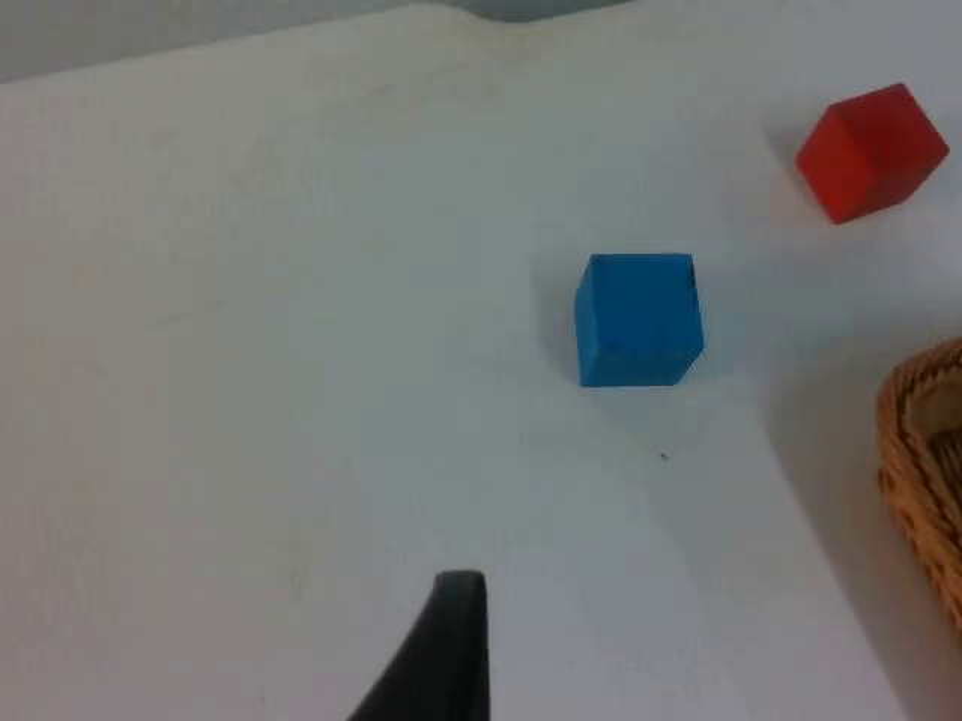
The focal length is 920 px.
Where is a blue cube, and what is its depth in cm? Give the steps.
Pixel: (639, 316)
Endpoints: (639, 254), (639, 386)
Size in pixels = 386 - 254 = 132 px
Real size ≈ 6.5 cm
Depth = focal length · real size / size in pixels = 920 · 6.5 / 132 = 45.3 cm
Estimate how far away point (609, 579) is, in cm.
42.2
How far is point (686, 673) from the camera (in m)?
0.41
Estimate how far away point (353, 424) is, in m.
0.44
